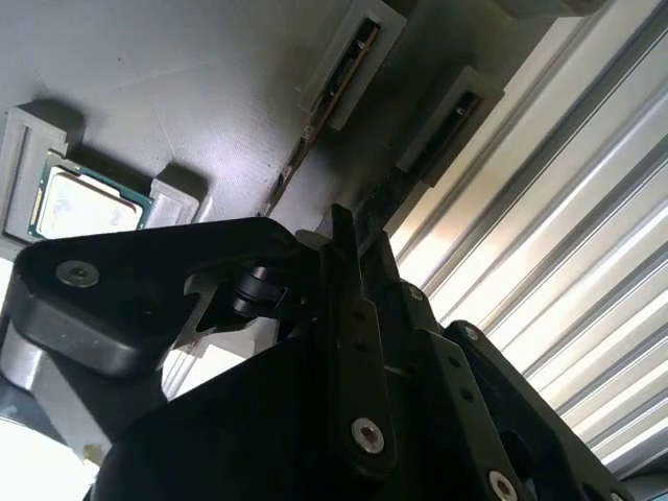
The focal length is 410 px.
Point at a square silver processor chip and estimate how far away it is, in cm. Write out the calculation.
Position in the image: (81, 206)
Edges: (43, 200), (136, 226)
Apparent span = √((136 − 43)² + (226 − 200)²) = 97 px
Physical span ≈ 3.3 cm
Depth = focal length × physical span ÷ apparent span = 410 × 3.3 ÷ 97 = 13.9 cm
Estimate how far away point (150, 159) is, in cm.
15.0
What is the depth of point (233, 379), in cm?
7.3
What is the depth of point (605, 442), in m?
0.248
